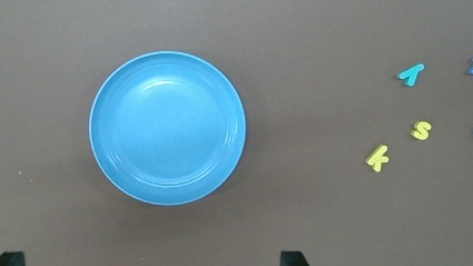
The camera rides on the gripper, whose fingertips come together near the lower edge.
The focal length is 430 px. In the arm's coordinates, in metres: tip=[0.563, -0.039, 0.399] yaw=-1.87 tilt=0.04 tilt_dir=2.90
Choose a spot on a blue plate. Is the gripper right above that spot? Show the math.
Blue plate: pixel (167, 120)
Where the gripper would land: (173, 107)
Error right in the image ≈ -0.007 m
Error up in the image ≈ -0.018 m
Image right, in the arm's axes = (cos(yaw), sin(yaw)) = (cos(-1.87), sin(-1.87)) = (-0.295, -0.956)
Image up, in the arm's axes = (-sin(yaw), cos(yaw)) = (0.956, -0.295)
Move = error right × image right + error up × image up = -0.007 × (-0.295, -0.956) + (-0.018) × (0.956, -0.295) = (-0.015, 0.012) m
Goal = tip + move = (0.563, -0.039) + (-0.015, 0.012) = (0.548, -0.027) m
Length of the move = √((-0.015)² + 0.012²) = 0.019 m
Lined up (within 0.02 m)? 0.019 < 0.02, so yes
